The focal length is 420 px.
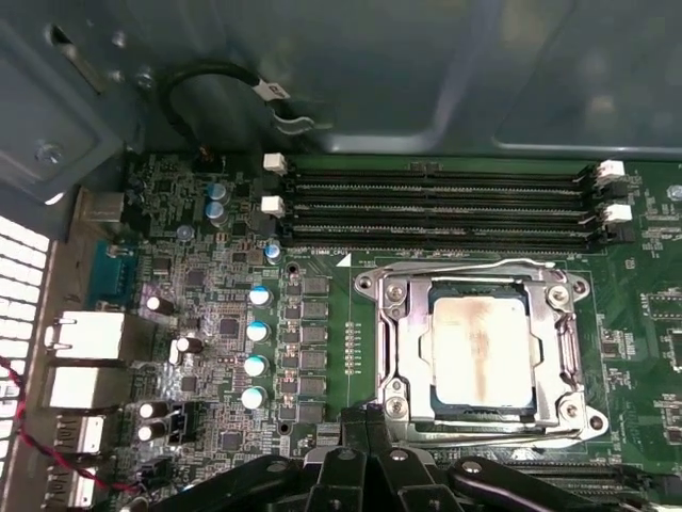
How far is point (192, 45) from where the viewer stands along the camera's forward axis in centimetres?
14.1

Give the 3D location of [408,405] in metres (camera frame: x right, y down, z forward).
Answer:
(0.028, 0.058, 0.167)

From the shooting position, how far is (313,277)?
18.1 cm

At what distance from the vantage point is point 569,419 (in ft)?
0.540

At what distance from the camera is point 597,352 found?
0.584 feet

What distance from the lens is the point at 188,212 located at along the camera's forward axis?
19.4 centimetres

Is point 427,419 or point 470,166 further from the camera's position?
point 470,166

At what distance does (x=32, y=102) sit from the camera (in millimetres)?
115

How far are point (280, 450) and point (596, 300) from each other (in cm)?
14.9

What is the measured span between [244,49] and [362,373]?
130 mm

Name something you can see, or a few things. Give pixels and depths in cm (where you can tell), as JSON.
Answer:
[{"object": "black cable", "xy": [213, 70]}, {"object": "cpu cover", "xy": [410, 341], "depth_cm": 17.3}]

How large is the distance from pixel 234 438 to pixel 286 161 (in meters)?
0.117

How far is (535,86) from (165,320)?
17.5 cm

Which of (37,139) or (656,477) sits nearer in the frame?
(37,139)

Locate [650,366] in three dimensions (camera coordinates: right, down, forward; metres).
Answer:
(0.132, 0.045, 0.176)

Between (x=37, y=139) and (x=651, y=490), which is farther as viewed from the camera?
(x=651, y=490)

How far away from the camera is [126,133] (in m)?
0.151

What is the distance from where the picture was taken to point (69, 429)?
0.510 feet
